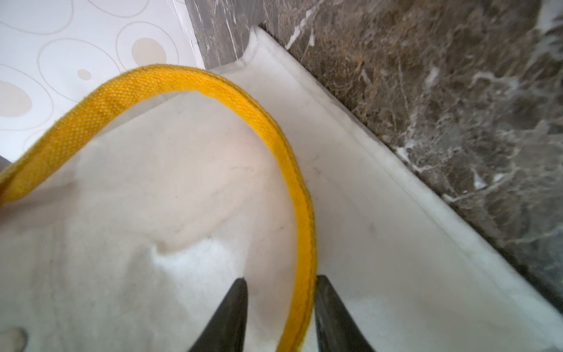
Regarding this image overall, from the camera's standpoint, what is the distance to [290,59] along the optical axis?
185 mm

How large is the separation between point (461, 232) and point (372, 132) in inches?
3.26

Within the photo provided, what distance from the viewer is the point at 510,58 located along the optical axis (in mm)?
79

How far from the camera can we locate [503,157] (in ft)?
0.311

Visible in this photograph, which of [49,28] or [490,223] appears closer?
[490,223]

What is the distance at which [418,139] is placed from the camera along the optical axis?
0.124m

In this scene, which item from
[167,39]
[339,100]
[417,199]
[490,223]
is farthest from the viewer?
[167,39]

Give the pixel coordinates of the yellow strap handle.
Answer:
(213, 83)

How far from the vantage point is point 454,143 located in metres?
0.110

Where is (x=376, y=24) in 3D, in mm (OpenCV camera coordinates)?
(55, -82, 114)

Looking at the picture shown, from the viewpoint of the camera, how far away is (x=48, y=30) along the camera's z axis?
296 millimetres

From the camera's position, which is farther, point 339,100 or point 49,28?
point 49,28

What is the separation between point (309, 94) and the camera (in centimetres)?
18.0

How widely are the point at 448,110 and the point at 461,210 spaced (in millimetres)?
61

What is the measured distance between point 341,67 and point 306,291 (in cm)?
14.1

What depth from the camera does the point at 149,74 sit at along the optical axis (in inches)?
4.91

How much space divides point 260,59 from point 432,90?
166mm

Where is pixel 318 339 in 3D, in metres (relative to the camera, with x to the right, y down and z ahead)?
(0.016, 0.066, 0.083)
